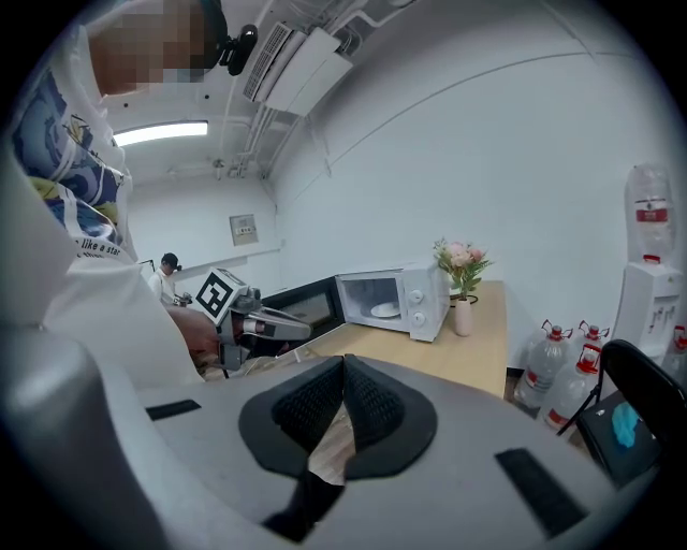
From where this photo was taken, how far away is point (393, 130)? A rough figure will do. Depth: 42 inches.
How far from the camera would you say point (425, 194) is? A rough figure will do. Approximately 41 inches.
Please give distance of point (463, 280) from point (278, 292). A rough figure will do. I'd say 25 inches.
Range to point (278, 292)? A rough figure will do. It's 23 inches away.
Measure how far point (274, 207) and point (354, 188) are from each other. A rough figure will do. Just about 94 inches.
Distance of point (463, 280) from the lens? A rough figure will do. Roughly 17 inches.
Need the farther of point (354, 188) and point (362, 303) from the camera. My answer is point (354, 188).
